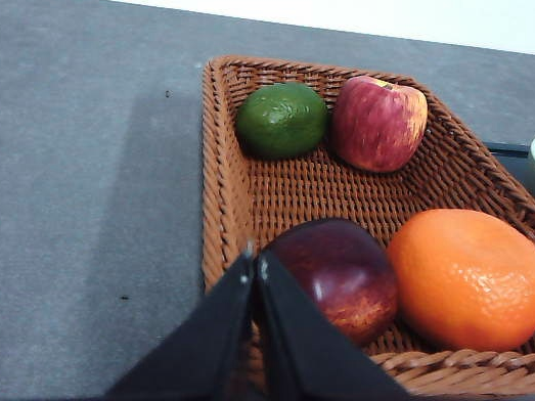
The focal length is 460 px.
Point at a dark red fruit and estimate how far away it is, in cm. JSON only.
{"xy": [340, 276], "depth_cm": 19.6}
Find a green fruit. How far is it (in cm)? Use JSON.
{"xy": [281, 121], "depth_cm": 33.7}
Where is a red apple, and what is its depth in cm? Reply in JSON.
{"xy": [380, 123], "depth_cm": 33.6}
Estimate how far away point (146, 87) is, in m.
0.466
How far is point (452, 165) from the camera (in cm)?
33.9
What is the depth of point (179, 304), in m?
0.253
